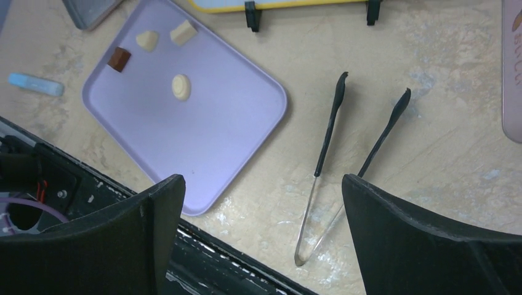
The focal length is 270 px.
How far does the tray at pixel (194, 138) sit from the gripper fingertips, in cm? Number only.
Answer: 25.7
